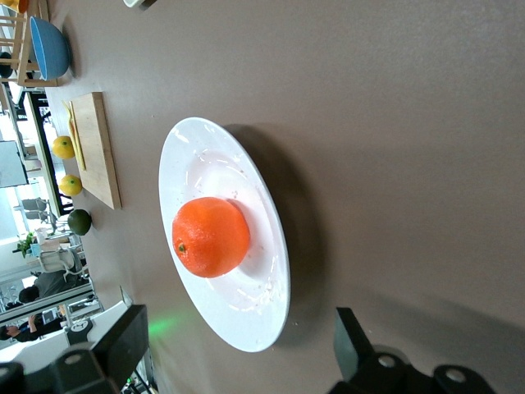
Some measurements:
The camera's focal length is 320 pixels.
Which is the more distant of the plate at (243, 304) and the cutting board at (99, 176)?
The more distant is the cutting board.
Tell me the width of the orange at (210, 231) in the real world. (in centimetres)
7.0 centimetres
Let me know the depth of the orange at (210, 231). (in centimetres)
26.8 centimetres or so.
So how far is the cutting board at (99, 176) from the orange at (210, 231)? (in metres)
0.557 metres or so.
